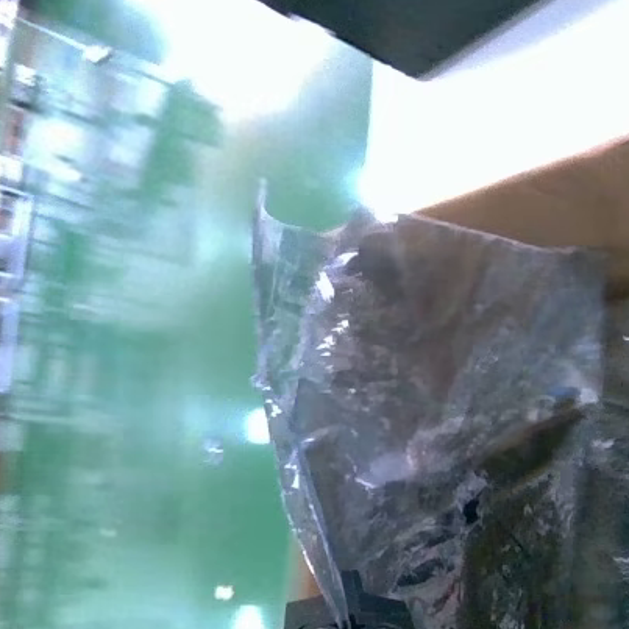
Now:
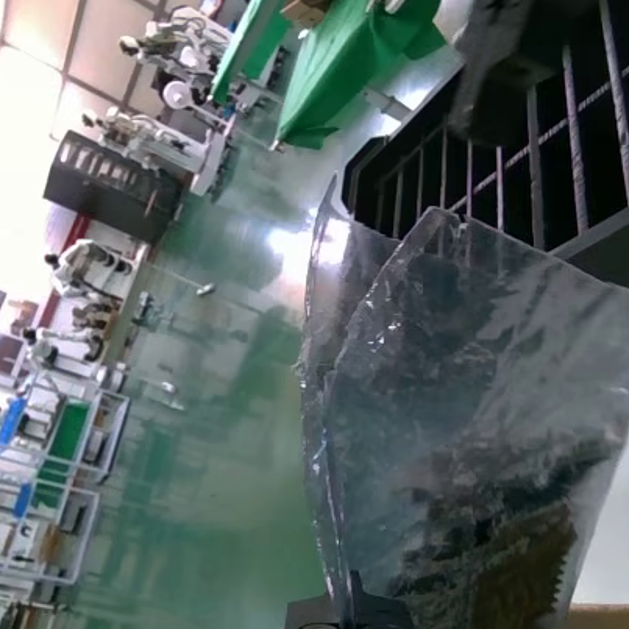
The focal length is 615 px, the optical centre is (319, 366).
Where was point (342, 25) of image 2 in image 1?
out of view
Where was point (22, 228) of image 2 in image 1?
out of view
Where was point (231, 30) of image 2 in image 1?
out of view
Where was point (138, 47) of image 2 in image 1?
out of view
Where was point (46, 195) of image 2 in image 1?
out of view
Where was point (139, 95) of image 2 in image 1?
out of view
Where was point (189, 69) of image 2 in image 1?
out of view
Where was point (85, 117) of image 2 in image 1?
out of view
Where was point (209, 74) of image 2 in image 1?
out of view
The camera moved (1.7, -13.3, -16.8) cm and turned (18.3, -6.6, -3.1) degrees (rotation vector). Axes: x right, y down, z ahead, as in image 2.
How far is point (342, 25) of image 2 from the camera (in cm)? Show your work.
Match in image 1: out of view, so can't triangulate
Depth by eye ≈ 173.8 cm
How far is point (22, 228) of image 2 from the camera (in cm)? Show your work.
Match in image 1: out of view, so can't triangulate
Depth by eye ≈ 713.8 cm
